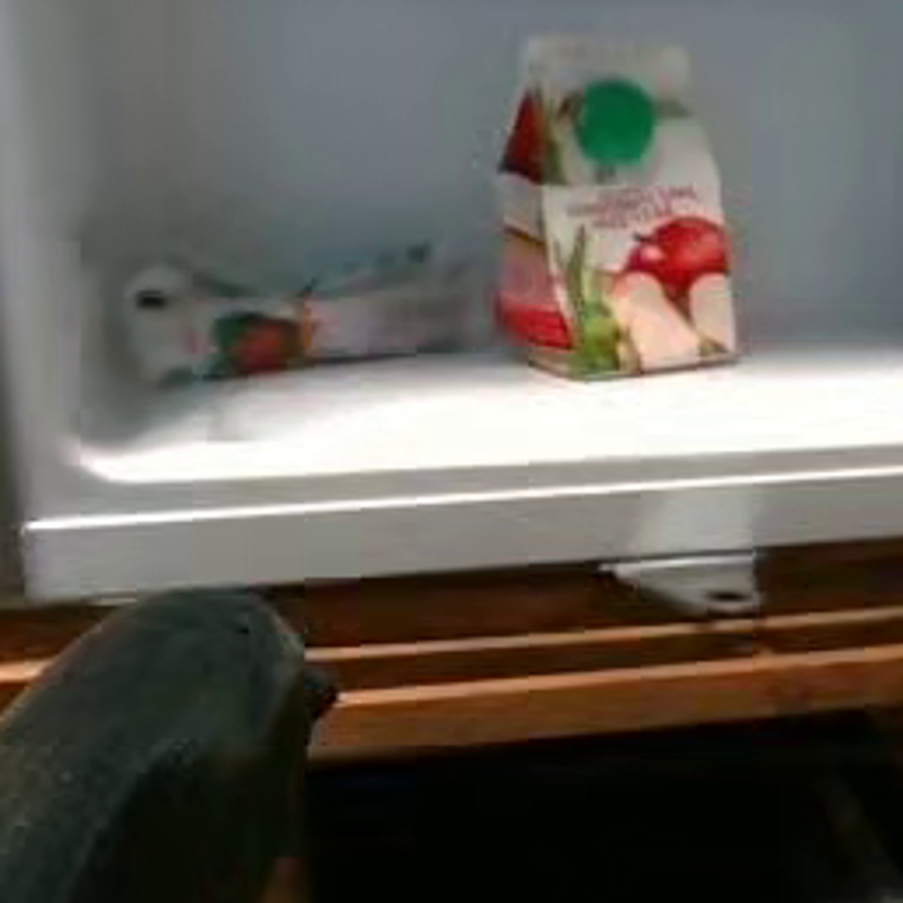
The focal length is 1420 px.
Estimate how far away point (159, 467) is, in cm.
40.8
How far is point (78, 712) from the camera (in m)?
0.07
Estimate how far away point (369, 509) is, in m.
0.41
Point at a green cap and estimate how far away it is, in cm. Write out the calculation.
Location: (614, 106)
Opposite edges: (616, 78), (616, 166)
Size in pixels = 166 - 78 = 88 px
Real size ≈ 3.2 cm
Depth = focal length · real size / size in pixels = 1420 · 3.2 / 88 = 51.6 cm
